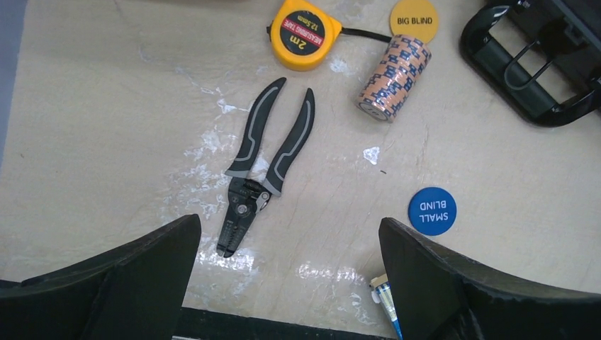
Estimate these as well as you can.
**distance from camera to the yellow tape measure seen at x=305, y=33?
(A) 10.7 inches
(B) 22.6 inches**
A

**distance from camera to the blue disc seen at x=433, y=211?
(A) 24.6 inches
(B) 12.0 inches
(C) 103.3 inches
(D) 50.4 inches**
B

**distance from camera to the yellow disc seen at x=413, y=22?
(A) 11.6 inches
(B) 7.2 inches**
A

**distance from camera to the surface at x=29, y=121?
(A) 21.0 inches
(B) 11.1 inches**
B

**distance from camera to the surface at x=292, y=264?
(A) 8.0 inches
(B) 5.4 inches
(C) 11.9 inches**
C

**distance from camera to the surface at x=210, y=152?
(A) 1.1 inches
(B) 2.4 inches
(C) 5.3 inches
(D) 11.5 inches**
D

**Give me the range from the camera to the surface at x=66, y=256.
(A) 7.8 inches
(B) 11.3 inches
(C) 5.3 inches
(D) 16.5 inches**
B

